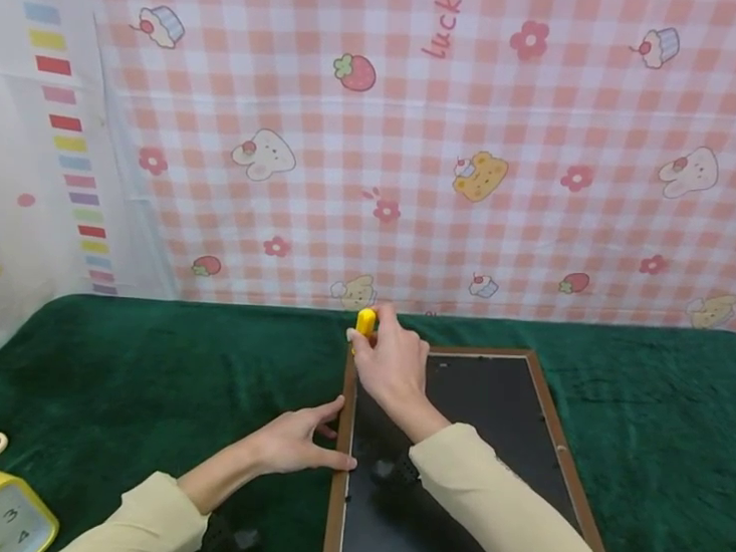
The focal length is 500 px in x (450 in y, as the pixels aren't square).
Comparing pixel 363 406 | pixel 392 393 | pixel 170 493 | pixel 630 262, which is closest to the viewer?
pixel 170 493

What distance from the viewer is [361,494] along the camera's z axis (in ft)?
1.53

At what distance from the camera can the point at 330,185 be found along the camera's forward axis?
633 mm

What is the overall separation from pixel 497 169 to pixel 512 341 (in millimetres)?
259

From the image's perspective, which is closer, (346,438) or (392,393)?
(392,393)

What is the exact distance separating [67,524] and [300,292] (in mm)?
390

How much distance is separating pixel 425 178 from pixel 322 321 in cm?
26.7

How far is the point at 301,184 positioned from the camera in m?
0.64

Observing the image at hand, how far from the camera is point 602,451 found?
0.52m

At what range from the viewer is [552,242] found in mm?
648

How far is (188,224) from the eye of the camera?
669 mm

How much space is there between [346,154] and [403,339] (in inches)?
10.78

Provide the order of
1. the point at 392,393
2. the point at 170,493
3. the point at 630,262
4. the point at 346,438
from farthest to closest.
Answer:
the point at 630,262 → the point at 346,438 → the point at 392,393 → the point at 170,493

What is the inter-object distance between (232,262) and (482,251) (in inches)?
13.51

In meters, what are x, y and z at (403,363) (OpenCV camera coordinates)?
(0.032, 0.089, 0.454)

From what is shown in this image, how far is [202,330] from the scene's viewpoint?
27.41 inches

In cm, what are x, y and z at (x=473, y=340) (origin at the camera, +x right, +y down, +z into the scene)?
(14.5, 9.8, 67.8)

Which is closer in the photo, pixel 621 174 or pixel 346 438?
pixel 346 438

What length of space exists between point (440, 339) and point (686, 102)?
0.42 m

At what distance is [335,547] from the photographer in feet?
1.38

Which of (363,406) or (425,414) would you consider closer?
(425,414)

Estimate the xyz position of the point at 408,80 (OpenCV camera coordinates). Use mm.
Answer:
(45, -237, 550)

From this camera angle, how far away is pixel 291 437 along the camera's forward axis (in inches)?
17.62
